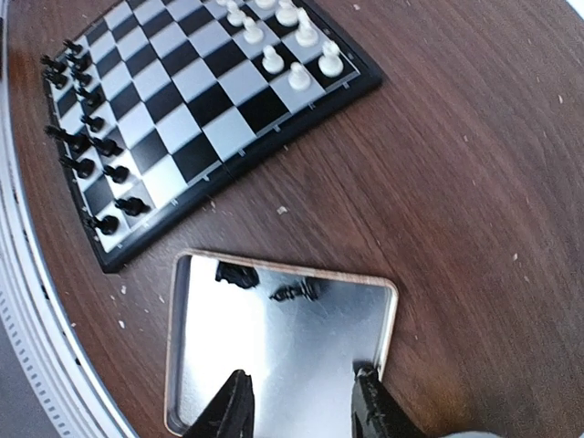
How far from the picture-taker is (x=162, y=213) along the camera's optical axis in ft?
0.743

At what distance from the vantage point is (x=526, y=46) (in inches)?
8.86

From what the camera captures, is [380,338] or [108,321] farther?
[108,321]

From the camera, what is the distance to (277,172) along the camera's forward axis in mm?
237

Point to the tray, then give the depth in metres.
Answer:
(196,365), 0.228 metres

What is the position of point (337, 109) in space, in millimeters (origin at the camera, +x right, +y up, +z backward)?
(31, 82, -227)

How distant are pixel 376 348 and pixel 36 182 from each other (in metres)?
0.385

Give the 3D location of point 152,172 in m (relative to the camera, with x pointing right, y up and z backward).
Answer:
(-0.116, 0.035, -0.230)

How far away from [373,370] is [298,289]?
87mm

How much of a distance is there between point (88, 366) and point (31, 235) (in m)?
0.158

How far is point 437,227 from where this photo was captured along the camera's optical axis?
221mm

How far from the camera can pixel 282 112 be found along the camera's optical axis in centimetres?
22.4

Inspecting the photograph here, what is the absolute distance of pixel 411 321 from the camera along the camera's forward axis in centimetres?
21.6

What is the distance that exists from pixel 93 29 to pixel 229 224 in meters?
0.290

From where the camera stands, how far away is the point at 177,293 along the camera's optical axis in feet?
0.750

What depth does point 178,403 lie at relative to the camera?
225mm
